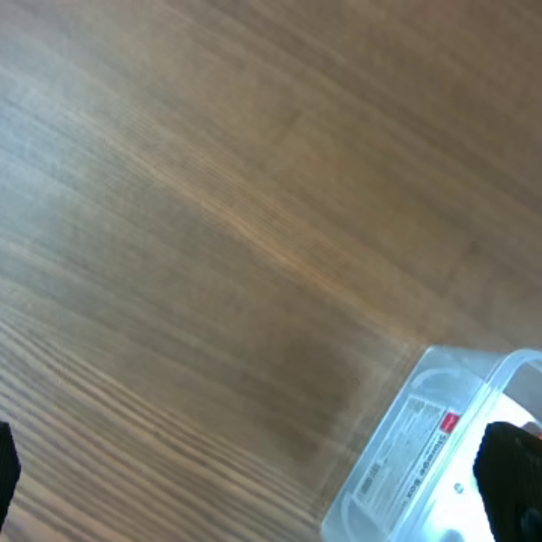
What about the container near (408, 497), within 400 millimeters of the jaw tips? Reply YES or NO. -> YES.
